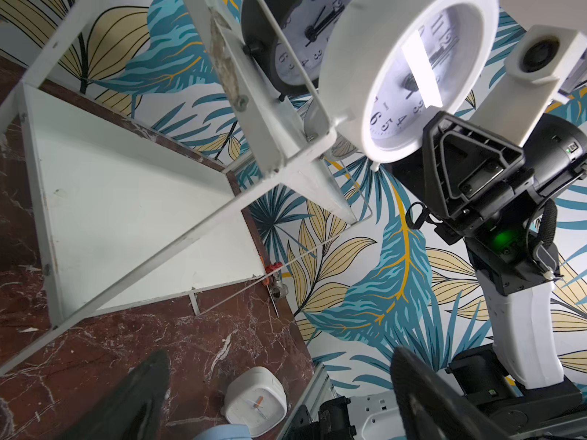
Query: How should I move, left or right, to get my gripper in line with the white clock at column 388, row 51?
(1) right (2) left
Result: (1)
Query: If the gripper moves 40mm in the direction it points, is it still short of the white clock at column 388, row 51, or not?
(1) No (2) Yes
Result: (2)
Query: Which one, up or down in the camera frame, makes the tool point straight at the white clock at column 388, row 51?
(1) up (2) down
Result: (1)
